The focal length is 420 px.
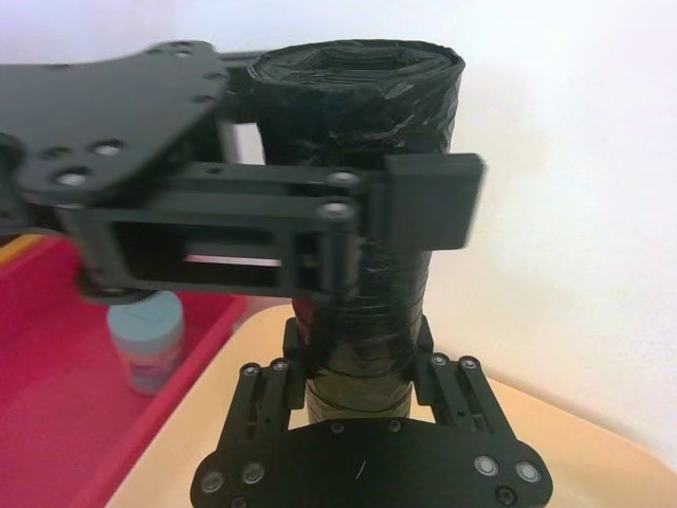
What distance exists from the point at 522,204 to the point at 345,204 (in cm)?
18.8

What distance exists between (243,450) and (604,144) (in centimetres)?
21.1

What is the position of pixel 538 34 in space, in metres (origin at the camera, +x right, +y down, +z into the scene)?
(0.092, -0.102, 0.190)

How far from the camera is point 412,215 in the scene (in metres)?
0.086

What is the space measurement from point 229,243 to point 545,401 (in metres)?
0.331

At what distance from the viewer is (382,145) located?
3.75 inches

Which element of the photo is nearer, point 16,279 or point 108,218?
point 108,218

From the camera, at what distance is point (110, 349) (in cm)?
35.5

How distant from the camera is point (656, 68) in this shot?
18.0 cm

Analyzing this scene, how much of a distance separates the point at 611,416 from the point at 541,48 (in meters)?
0.276

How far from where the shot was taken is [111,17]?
0.273m

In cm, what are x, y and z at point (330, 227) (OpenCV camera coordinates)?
(-0.2, -0.5, 7.9)

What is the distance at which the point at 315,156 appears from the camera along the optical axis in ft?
0.324

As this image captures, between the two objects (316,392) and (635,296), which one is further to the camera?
(635,296)

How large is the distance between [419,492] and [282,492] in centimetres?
3.2

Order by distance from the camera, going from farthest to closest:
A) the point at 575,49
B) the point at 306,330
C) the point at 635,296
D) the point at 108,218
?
1. the point at 635,296
2. the point at 575,49
3. the point at 306,330
4. the point at 108,218

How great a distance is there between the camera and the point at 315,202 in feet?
0.267

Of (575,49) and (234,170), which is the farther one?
(575,49)

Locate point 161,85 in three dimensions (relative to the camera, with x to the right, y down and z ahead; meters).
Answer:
(-0.042, -0.040, 0.097)

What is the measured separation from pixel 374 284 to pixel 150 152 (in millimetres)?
67

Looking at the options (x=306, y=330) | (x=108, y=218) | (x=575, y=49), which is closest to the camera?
(x=108, y=218)

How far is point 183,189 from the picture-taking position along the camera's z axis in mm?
85

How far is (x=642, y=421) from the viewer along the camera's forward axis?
12.04 inches
